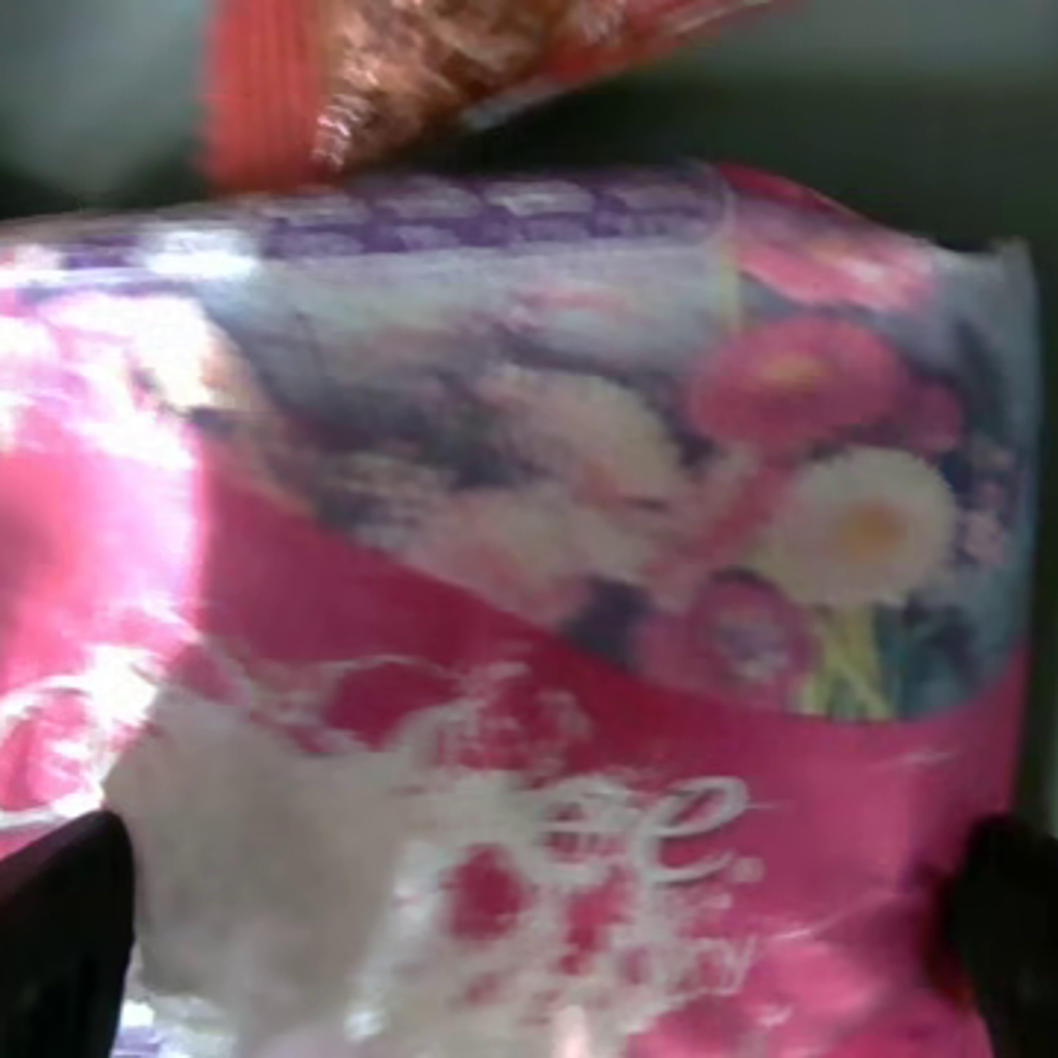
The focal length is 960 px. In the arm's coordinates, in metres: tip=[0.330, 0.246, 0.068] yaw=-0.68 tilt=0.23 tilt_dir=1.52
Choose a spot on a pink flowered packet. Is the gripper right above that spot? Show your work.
Pink flowered packet: at (415, 589)
Where the gripper would land: (527, 866)
Gap right in the picture ≈ -0.010 m
Gap up in the picture ≈ 0.029 m
Picture right, in the arm's axes = (cos(yaw), sin(yaw)) = (cos(-0.68), sin(-0.68)) = (0.778, -0.629)
Picture up, in the arm's axes = (-sin(yaw), cos(yaw)) = (0.629, 0.778)
Move = gap right · picture right + gap up · picture up = -0.010 · (0.778, -0.629) + 0.029 · (0.629, 0.778) = (0.010, 0.029) m
New position = tip + move = (0.330, 0.246) + (0.010, 0.029) = (0.340, 0.275) m
Length of the move = √(0.010² + 0.029²) = 0.031 m
Lined up (within 0.02 m)? 0.031 ≥ 0.02, so no
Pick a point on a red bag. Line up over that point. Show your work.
Red bag: at (445, 60)
Where the gripper would land: (527, 866)
Gap right in the picture ≈ -0.013 m
Gap up in the picture ≈ 0.078 m
Picture right, in the arm's axes = (cos(yaw), sin(yaw)) = (cos(-0.68), sin(-0.68)) = (0.778, -0.629)
Picture up, in the arm's axes = (-sin(yaw), cos(yaw)) = (0.629, 0.778)
Move = gap right · picture right + gap up · picture up = -0.013 · (0.778, -0.629) + 0.078 · (0.629, 0.778) = (0.039, 0.069) m
New position = tip + move = (0.330, 0.246) + (0.039, 0.069) = (0.369, 0.315) m
Length of the move = √(0.039² + 0.069²) = 0.079 m
Lined up before moving (within 0.02 m)? 0.079 ≥ 0.02, so no
